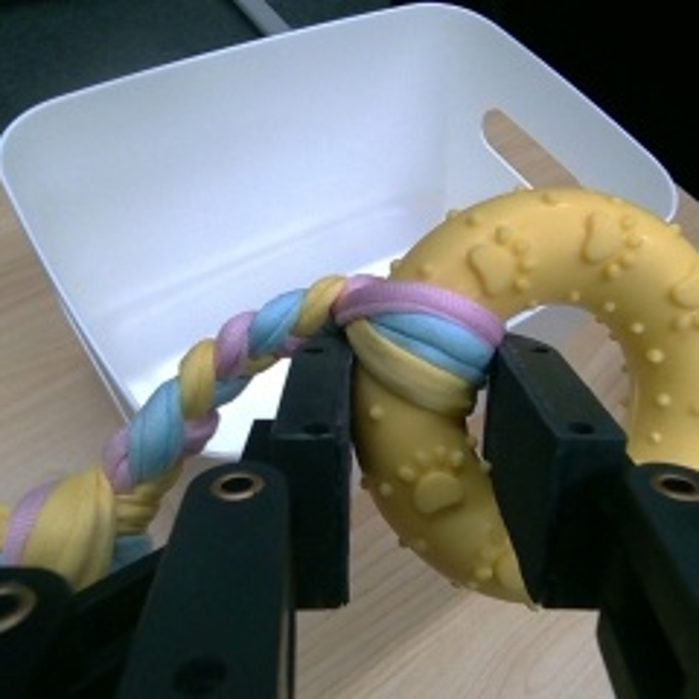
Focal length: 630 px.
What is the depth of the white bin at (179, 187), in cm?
30.6
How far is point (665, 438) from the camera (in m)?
0.096
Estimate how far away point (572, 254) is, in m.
0.095
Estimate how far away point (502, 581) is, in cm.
9.5
